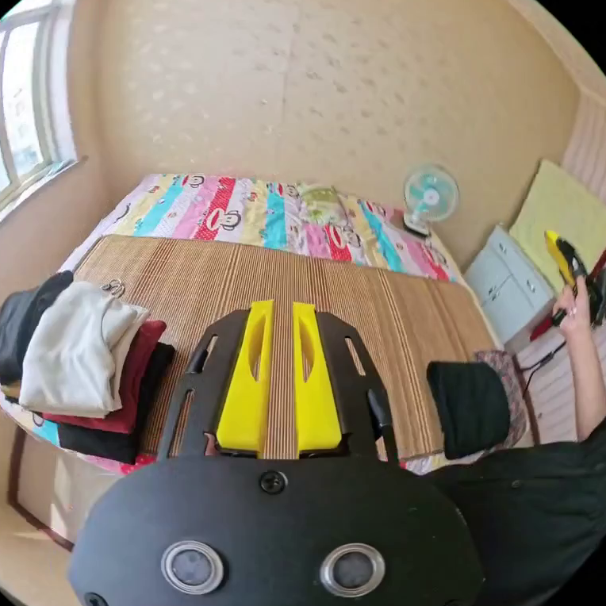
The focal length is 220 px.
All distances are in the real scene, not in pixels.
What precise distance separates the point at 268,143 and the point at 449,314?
158.3cm

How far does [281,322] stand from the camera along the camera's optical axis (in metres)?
0.783

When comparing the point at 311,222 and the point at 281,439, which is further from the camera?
the point at 311,222

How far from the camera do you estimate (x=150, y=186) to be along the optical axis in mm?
1233

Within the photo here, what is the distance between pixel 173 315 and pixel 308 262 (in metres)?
0.653

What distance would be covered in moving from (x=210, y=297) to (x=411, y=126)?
1.776 meters

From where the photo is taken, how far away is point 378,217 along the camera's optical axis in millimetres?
1564

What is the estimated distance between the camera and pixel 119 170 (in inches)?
49.72

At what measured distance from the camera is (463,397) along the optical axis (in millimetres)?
696

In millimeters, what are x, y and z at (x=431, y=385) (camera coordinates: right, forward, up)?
(503, 759, -316)

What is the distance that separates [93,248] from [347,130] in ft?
5.699

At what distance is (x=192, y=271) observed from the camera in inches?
33.64

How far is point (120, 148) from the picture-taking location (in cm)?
113.6

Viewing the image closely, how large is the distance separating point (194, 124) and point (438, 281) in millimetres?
1921

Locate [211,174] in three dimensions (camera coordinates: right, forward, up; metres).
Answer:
(-0.685, 1.464, 0.990)

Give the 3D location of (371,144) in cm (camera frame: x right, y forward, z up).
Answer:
(51.9, 136.2, 114.7)

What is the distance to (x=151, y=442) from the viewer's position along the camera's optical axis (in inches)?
17.40

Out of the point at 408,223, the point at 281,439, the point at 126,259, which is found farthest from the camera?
the point at 408,223

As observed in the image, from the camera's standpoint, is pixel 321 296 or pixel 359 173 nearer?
pixel 321 296

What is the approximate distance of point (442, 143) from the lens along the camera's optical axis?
130.3cm

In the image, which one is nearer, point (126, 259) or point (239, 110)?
point (126, 259)

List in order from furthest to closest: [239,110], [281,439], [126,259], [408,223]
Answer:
[408,223]
[239,110]
[126,259]
[281,439]

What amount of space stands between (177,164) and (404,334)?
6.205ft
